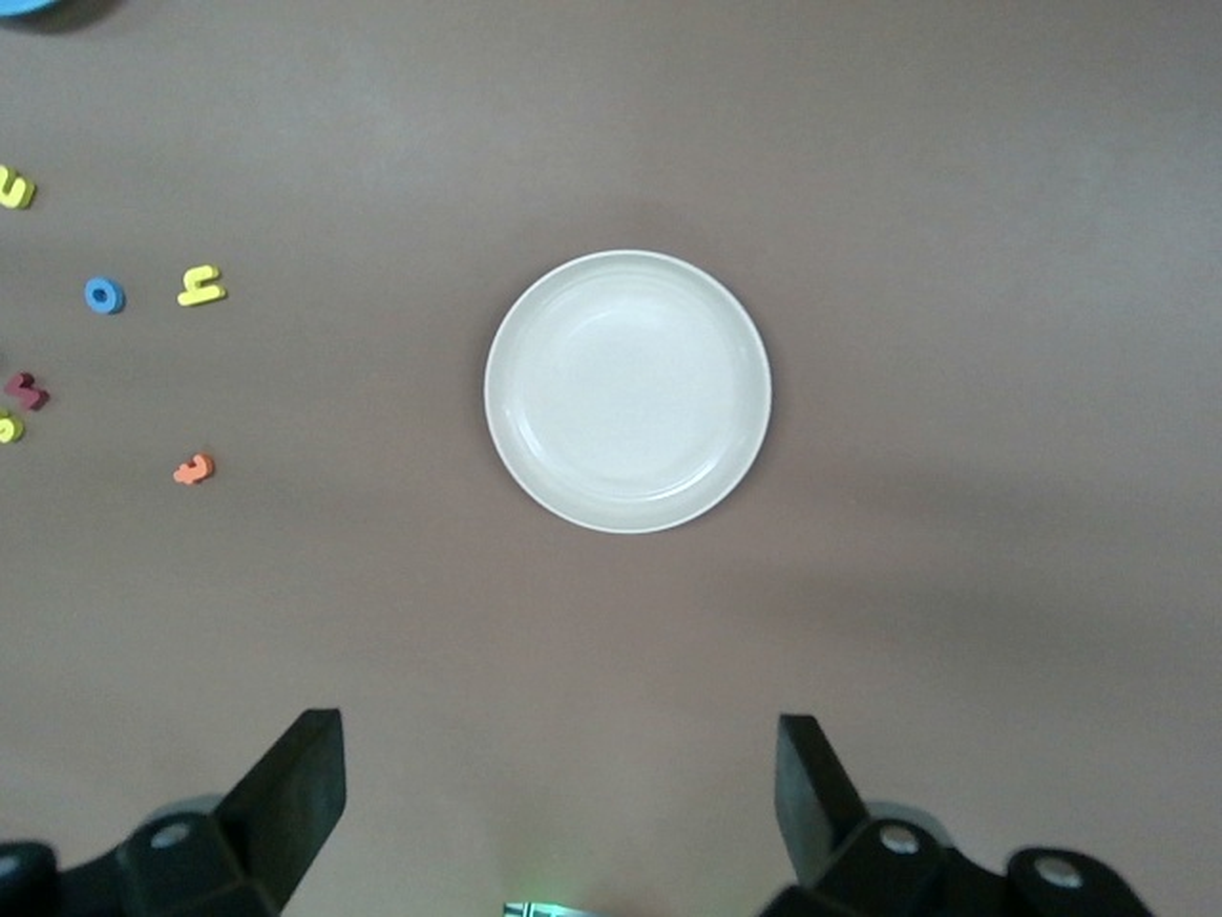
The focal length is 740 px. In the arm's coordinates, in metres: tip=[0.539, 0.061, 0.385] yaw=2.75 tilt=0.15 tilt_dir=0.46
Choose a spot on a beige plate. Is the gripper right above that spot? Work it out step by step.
Beige plate: pixel (629, 392)
Going straight down, the gripper lands at: (646, 423)
Offset right in the image ≈ -0.013 m
Offset up in the image ≈ 0.023 m
Image right, in the arm's axes = (cos(yaw), sin(yaw)) = (cos(2.75), sin(2.75)) = (-0.924, 0.382)
Image up, in the arm's axes = (-sin(yaw), cos(yaw)) = (-0.382, -0.924)
Move = offset right × image right + offset up × image up = -0.013 × (-0.924, 0.382) + 0.023 × (-0.382, -0.924) = (0.003, -0.026) m
Goal = tip + move = (0.539, 0.061) + (0.003, -0.026) = (0.542, 0.035) m
Length of the move = √(0.003² + (-0.026)²) = 0.026 m
Lined up (within 0.02 m)? 0.026 ≥ 0.02, so no
